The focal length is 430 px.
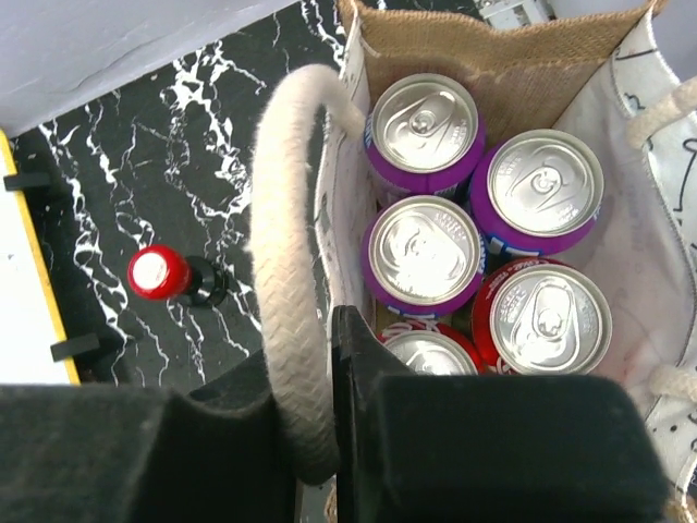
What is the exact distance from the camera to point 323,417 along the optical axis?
0.077 meters

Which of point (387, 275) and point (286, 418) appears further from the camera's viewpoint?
point (387, 275)

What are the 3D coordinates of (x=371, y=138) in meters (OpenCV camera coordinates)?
(0.012, -0.065, 0.220)

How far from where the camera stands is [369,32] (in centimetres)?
19.0

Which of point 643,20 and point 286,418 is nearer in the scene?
point 286,418

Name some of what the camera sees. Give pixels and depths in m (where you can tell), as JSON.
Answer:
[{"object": "red can", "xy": [429, 351], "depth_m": 0.199}, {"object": "bag", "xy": [346, 207]}]

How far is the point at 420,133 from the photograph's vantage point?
0.215 m

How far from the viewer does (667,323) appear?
185 millimetres

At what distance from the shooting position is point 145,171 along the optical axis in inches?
14.35

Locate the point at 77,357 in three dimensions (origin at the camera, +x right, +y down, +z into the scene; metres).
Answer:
(-0.221, 0.075, 0.346)

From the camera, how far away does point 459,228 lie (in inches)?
8.09

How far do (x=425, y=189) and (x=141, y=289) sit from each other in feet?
0.605

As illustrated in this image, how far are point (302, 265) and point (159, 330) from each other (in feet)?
1.014

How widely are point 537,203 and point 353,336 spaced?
5.07 inches

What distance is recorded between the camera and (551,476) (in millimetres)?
30

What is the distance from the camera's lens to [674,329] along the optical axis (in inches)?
7.11

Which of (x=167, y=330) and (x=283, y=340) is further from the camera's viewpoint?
(x=167, y=330)

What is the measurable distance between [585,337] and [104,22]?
39.6 cm
